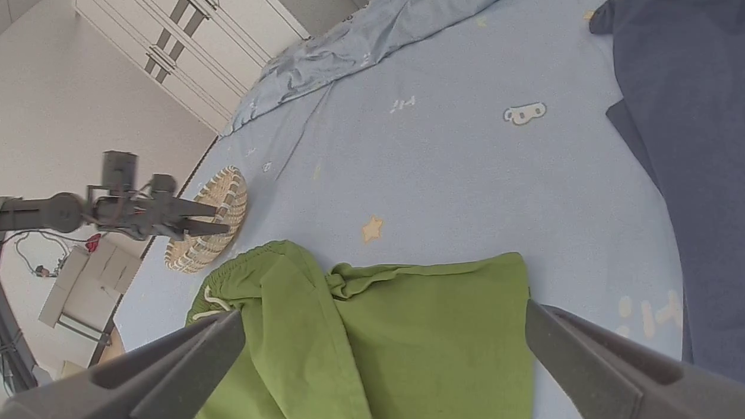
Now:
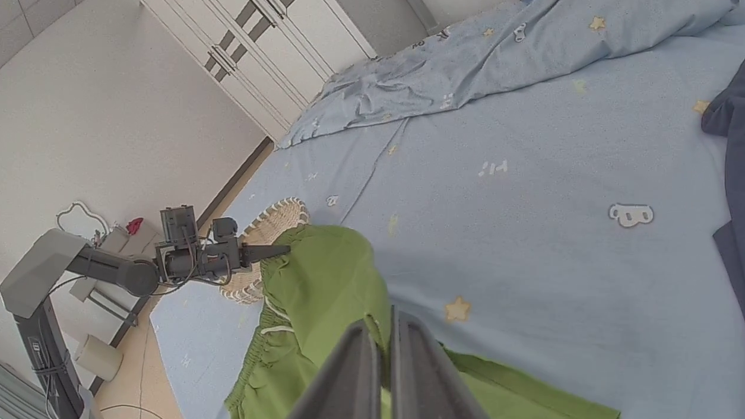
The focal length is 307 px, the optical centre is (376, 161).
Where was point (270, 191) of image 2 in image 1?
[214, 175]
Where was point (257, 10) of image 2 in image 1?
[190, 5]
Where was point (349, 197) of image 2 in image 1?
[281, 160]
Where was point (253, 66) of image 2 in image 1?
[192, 62]
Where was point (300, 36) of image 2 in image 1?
[234, 25]
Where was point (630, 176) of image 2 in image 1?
[524, 83]
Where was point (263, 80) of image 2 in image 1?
[203, 75]
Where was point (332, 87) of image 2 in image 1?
[267, 70]
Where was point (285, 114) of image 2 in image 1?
[228, 105]
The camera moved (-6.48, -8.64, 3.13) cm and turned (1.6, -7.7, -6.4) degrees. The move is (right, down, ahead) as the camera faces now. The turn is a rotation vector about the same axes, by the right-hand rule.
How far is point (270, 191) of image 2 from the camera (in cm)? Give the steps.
Same point in image 1: (214, 175)
Lens distortion: too large to triangulate
Depth by eye ≈ 108.8 cm
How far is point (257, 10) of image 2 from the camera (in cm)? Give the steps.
Same point in image 1: (190, 5)
Lens distortion: too large to triangulate
Depth by eye ≈ 154.6 cm
